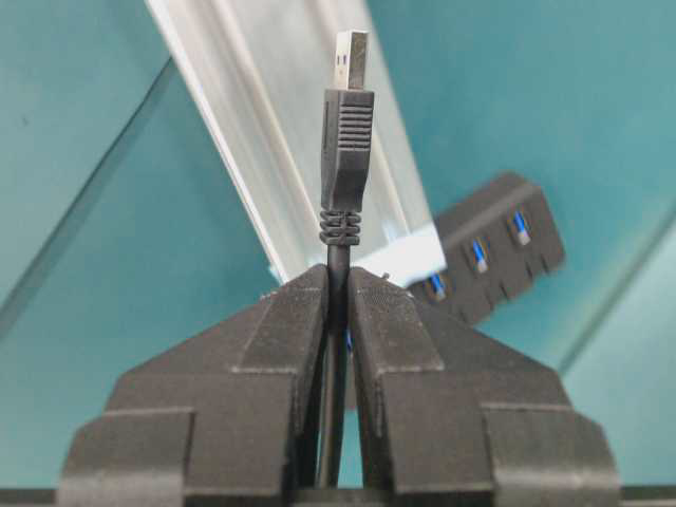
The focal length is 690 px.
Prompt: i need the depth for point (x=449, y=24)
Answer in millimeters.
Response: That's 251 millimeters.

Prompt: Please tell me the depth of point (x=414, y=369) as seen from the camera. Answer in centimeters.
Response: Around 8.7 centimeters.

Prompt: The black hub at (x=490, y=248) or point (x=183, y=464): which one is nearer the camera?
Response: Point (x=183, y=464) sits closer.

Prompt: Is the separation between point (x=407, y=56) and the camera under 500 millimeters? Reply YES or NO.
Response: YES

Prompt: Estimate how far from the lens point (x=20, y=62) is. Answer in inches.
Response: Roughly 8.4 inches.

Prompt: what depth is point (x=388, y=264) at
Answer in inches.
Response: Roughly 9.4 inches from the viewpoint.

